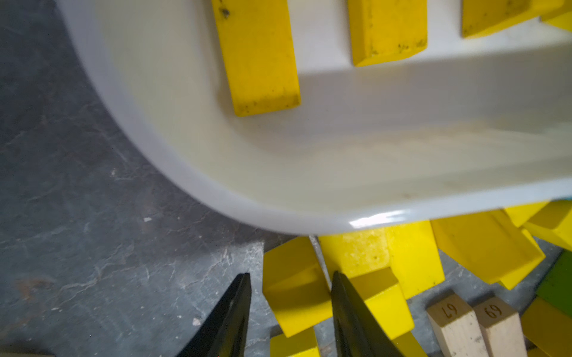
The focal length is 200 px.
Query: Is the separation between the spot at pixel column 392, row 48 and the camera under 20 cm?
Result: Yes
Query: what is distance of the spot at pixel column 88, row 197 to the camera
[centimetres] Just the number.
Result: 10.2
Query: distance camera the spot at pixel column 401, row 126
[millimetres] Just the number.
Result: 107
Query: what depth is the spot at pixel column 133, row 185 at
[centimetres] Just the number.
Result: 10.4
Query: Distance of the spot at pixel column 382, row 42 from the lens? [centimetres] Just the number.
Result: 8.6
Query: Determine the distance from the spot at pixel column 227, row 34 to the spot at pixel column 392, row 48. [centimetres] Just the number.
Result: 7.0
